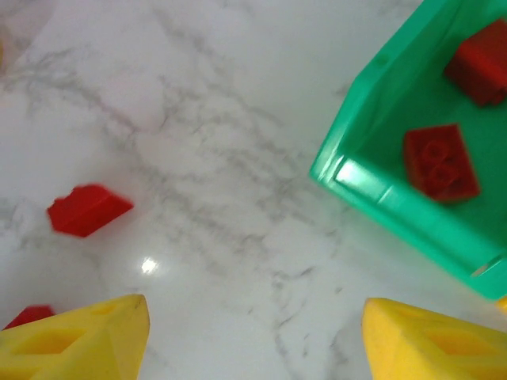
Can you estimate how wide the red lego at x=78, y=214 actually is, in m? Approx. 0.048 m
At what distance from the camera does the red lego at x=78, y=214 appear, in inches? Approx. 8.4 in
